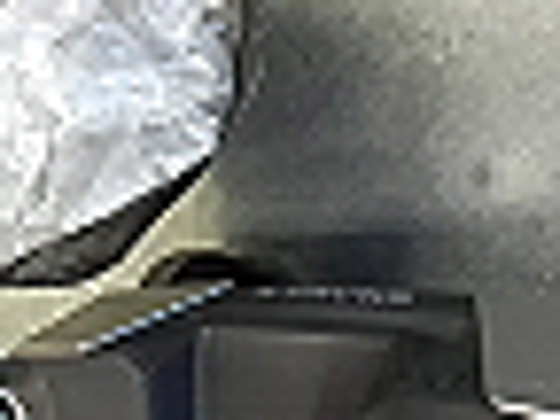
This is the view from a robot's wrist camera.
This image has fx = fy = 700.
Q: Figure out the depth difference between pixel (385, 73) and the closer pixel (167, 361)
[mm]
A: 106
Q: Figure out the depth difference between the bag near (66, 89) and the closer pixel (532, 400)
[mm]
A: 164
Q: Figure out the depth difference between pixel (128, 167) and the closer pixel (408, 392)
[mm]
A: 121
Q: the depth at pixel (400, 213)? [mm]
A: 645
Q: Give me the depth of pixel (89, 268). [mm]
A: 515
